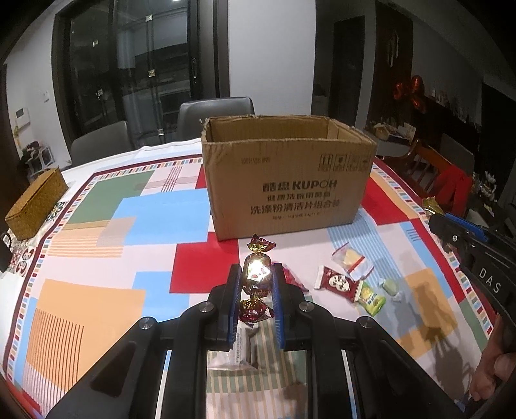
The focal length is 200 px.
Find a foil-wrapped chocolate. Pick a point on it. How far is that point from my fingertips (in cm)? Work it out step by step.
Where the fingertips would meet: pixel (255, 270), depth ≈ 13.1 cm
Foil-wrapped chocolate: pixel (257, 272), depth ≈ 11.1 cm
Forward = object depth - fingertip depth = 11.1 - 13.1 = -2.0 cm
Right of the fingertips ≈ 0.1 cm
Down from the fingertips ≈ -0.4 cm
Distance = √(forward² + right² + down²) = √((-2.0)² + 0.1² + (-0.4)²) = 2.0 cm
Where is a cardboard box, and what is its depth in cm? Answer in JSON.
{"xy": [278, 173], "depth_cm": 23.3}
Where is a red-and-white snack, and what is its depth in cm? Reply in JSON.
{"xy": [330, 279], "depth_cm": 22.9}
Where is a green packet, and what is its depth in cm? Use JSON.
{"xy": [370, 300], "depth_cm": 20.6}
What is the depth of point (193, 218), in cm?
34.0
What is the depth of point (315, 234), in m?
0.308
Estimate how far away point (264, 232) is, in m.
0.298
